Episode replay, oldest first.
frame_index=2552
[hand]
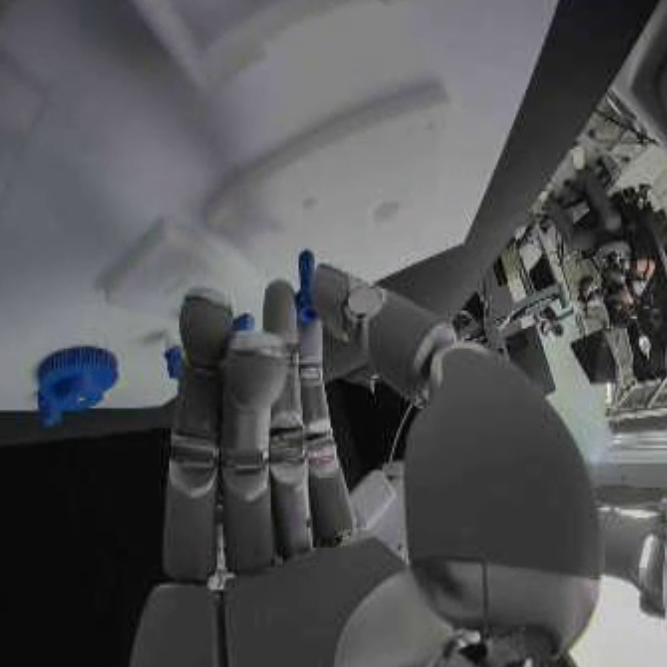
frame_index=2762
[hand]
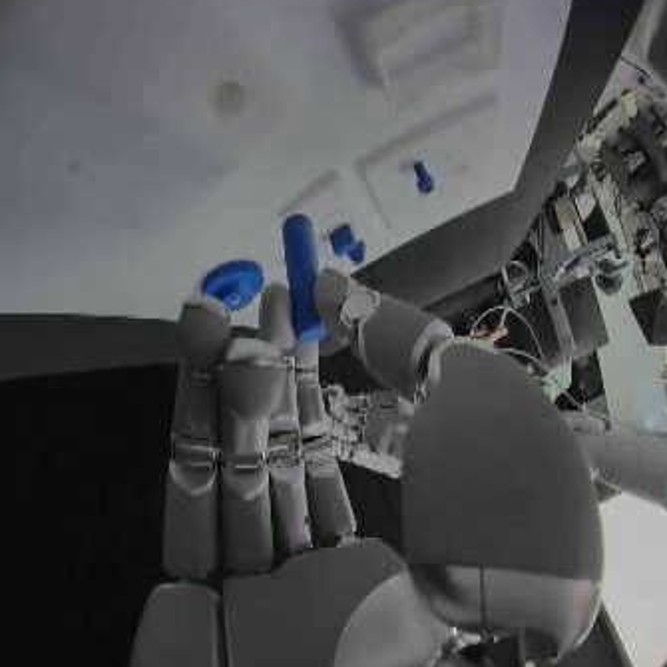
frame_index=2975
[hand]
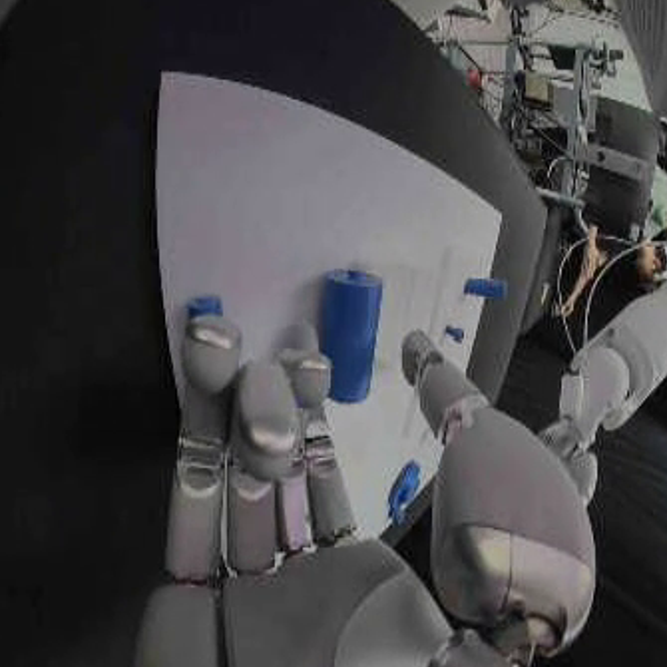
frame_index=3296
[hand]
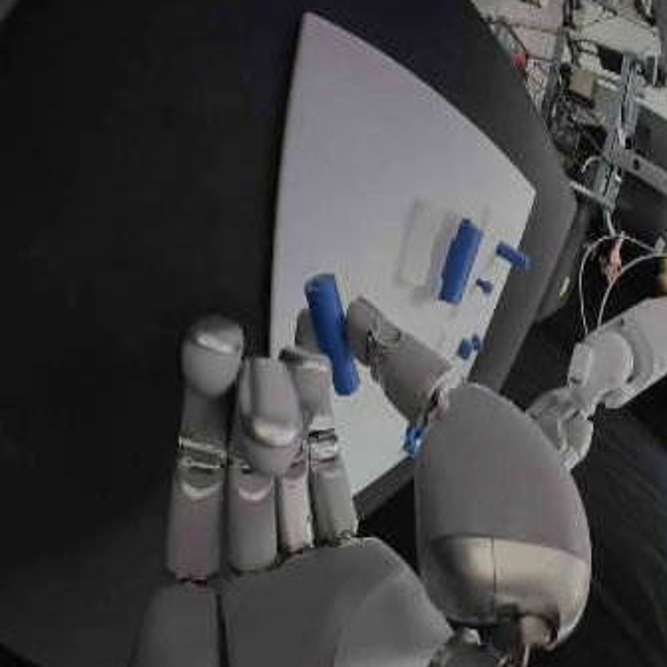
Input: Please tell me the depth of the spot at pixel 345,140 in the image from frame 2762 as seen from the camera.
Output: approx. 16.0 centimetres
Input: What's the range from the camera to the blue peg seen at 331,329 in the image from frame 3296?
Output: approx. 12.7 centimetres
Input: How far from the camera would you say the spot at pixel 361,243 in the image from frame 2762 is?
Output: approx. 26.9 centimetres
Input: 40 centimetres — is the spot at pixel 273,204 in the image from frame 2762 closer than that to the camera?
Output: yes
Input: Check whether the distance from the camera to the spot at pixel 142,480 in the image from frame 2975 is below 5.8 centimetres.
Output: no
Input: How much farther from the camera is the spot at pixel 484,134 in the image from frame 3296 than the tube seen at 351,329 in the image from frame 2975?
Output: 6.4 centimetres
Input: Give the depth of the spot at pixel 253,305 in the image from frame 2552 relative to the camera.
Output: approx. 19.3 centimetres
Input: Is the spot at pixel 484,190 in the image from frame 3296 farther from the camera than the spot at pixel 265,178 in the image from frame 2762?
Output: yes
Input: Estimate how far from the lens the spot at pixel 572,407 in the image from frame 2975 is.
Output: approx. 26.9 centimetres
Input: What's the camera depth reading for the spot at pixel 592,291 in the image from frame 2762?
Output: approx. 94.5 centimetres
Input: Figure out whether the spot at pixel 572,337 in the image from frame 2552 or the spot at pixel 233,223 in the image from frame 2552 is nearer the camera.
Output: the spot at pixel 233,223 in the image from frame 2552
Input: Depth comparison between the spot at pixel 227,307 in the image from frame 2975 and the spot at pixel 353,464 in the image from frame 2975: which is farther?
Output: the spot at pixel 353,464 in the image from frame 2975
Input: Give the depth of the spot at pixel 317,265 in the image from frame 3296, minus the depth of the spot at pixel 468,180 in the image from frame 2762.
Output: -6.6 centimetres
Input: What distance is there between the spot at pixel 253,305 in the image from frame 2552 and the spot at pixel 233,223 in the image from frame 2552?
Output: approx. 7.8 centimetres
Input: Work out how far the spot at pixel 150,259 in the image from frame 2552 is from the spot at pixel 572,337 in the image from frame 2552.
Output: approx. 364.8 centimetres
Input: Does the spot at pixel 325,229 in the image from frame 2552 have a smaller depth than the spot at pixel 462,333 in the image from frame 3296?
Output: yes
